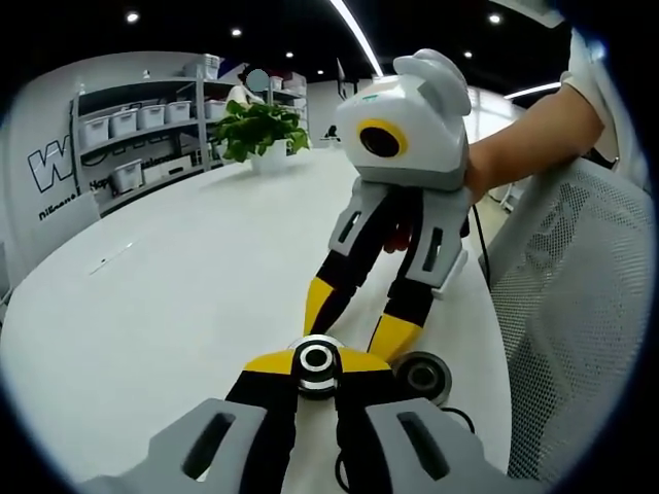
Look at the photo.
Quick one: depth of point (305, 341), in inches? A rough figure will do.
5 inches
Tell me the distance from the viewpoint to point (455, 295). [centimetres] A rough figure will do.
19 centimetres
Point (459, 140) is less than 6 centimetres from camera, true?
Nope
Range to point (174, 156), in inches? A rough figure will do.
84 inches
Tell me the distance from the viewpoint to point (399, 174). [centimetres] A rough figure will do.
12 centimetres
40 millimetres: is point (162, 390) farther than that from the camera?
Yep
